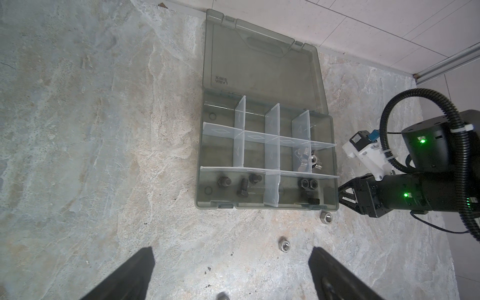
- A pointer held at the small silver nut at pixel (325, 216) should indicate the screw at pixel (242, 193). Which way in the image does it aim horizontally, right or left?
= left
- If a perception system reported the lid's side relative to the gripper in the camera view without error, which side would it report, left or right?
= right
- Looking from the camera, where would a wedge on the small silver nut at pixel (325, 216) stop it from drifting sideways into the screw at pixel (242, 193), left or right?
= left
